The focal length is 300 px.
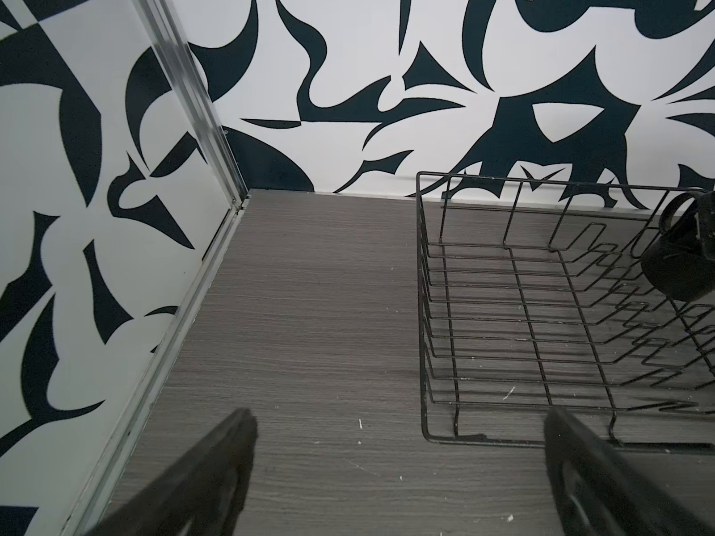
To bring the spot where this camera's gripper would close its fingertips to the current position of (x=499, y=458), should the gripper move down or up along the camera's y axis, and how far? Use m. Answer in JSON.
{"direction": "down", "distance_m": 0.149}

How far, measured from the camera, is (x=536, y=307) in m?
0.420

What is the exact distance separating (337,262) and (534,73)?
0.399 m

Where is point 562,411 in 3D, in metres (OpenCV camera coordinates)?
(0.063, 0.041, 0.085)

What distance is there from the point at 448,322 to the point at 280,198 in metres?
0.363

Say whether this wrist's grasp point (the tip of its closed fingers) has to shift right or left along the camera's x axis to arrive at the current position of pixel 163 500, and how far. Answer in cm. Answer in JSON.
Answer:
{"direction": "left", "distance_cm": 5.1}

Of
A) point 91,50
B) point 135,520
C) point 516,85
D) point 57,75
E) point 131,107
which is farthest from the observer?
point 516,85

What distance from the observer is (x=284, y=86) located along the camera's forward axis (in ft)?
1.496

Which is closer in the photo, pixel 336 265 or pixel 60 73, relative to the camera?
pixel 60 73

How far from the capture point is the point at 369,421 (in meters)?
0.345

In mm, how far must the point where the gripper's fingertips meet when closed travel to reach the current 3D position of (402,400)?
281

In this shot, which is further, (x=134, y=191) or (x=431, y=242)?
(x=431, y=242)

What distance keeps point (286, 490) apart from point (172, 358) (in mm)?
209

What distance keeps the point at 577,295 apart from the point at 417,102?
0.378 meters

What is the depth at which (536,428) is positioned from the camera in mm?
330

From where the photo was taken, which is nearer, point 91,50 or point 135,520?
point 135,520

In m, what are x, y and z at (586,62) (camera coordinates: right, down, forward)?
(0.334, -0.282, 0.387)

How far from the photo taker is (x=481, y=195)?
562 millimetres

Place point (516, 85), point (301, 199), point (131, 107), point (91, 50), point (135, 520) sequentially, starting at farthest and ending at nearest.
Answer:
point (301, 199)
point (516, 85)
point (131, 107)
point (91, 50)
point (135, 520)

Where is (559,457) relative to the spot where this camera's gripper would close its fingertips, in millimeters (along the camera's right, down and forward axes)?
(46, 4, -15)

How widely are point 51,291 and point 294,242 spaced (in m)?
0.269

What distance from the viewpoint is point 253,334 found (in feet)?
1.354

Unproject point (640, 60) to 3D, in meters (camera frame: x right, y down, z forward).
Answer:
(0.413, -0.284, 0.377)

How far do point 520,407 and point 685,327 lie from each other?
0.309m

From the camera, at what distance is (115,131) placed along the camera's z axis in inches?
14.53

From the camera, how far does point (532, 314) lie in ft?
1.356

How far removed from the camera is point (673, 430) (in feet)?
1.042
